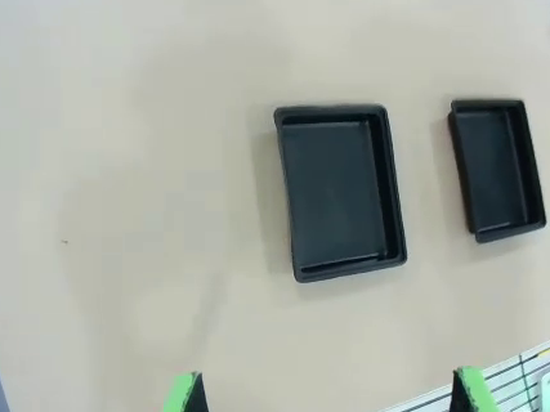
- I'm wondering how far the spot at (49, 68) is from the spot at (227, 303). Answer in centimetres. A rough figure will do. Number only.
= 33
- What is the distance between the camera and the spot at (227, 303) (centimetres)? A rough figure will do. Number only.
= 50
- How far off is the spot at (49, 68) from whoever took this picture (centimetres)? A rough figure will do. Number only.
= 47
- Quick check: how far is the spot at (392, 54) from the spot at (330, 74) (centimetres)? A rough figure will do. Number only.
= 10
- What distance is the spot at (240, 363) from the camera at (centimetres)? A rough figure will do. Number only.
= 49
